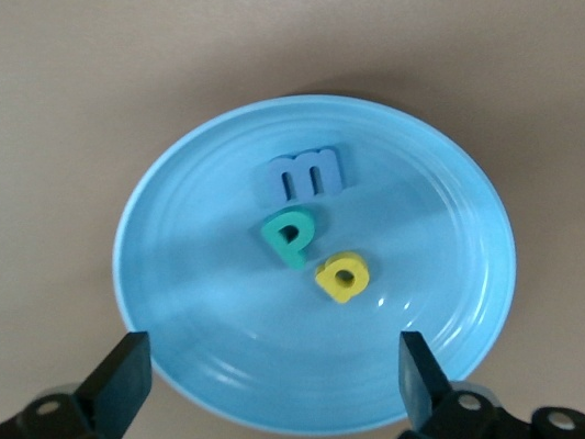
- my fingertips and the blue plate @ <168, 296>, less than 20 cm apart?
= yep
